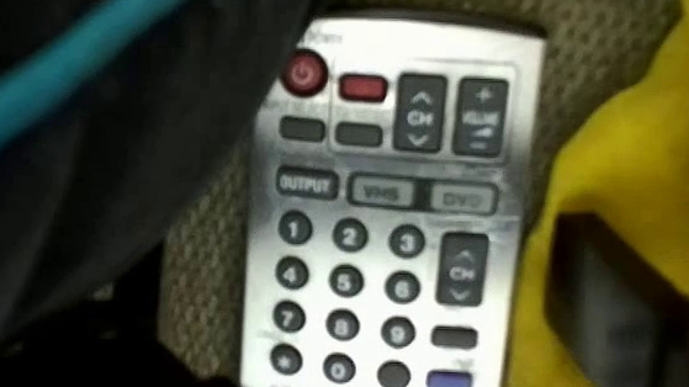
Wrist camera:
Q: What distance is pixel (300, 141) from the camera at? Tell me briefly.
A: 7 in or so.
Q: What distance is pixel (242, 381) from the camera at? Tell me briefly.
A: 8 in or so.
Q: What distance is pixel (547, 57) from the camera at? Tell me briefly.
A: 7 in or so.
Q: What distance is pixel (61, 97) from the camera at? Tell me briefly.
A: 3 in or so.
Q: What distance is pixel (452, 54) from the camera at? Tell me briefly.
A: 7 in or so.
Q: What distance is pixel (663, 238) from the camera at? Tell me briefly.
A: 6 in or so.
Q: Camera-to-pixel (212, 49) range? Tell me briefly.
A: Roughly 4 in.
